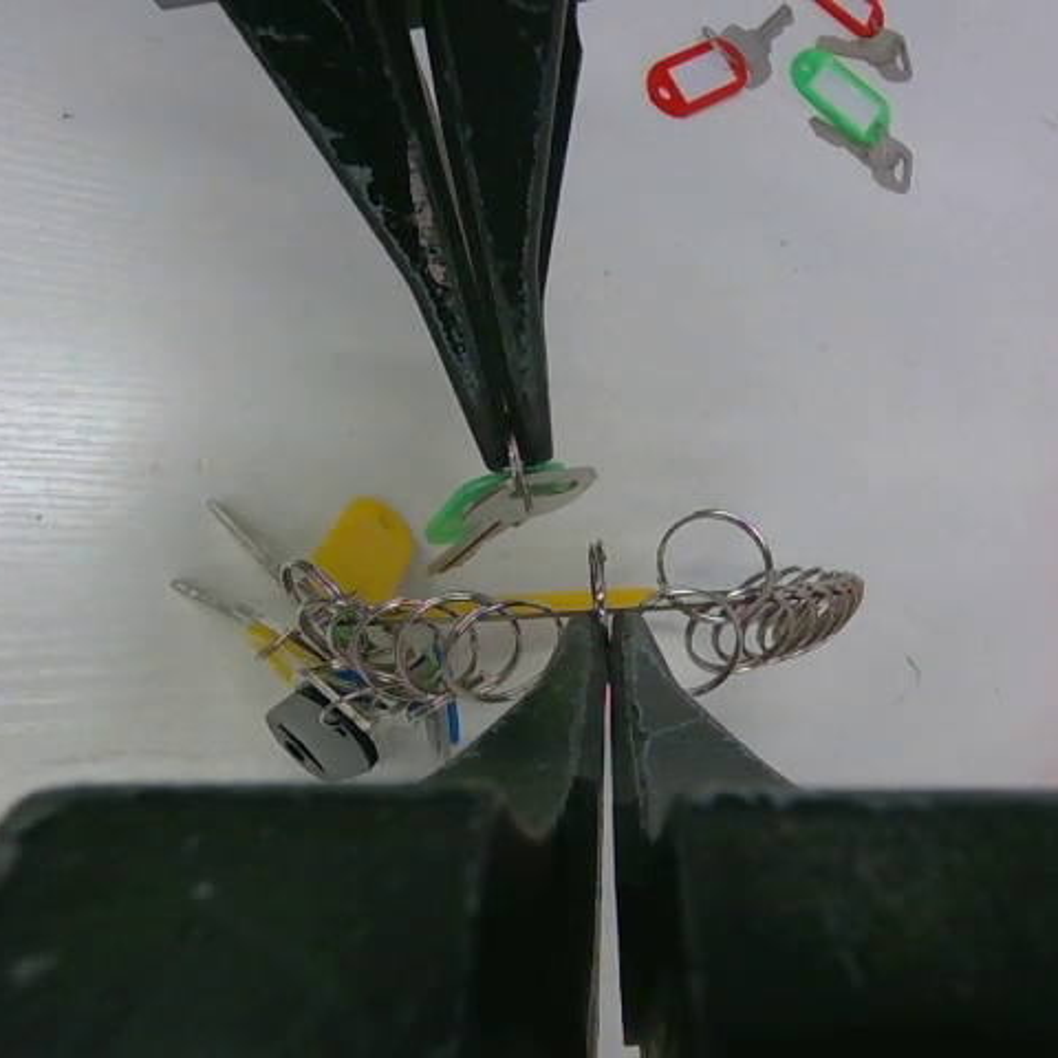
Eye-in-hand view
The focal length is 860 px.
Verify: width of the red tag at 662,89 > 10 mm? yes
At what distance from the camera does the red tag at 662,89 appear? Somewhere near 32 cm.
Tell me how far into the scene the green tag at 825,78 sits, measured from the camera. The depth is 35 cm.
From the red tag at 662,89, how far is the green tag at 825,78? ~8 cm
